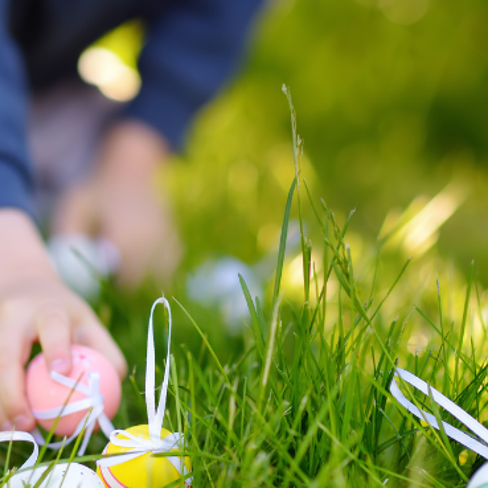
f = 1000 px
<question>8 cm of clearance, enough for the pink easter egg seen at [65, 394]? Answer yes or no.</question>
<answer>Yes.</answer>
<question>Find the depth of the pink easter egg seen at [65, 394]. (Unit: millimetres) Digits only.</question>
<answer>457</answer>
